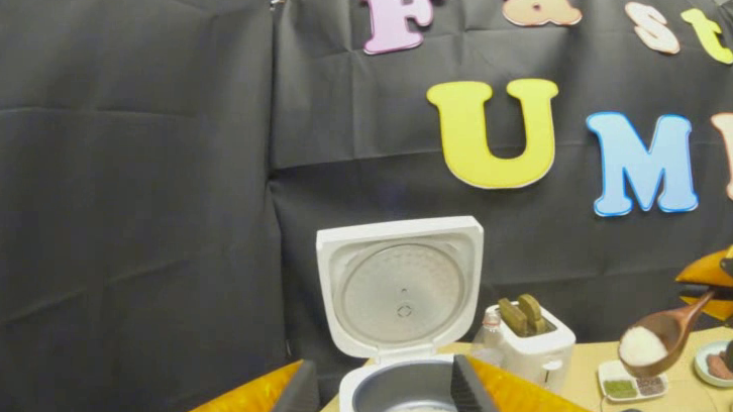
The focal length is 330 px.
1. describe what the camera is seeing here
An open white rice cooker and a toaster holding bread sit on a table in front of a black cloth backdrop with colourful letters, with a wooden spoon of white stuff and small dishes off to the right.
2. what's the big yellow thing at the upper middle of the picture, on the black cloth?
a letter U
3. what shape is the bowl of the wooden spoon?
rounded oval
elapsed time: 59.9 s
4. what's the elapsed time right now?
The elapsed time is 59.9 s.
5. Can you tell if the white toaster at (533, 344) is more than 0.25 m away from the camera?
Yes.
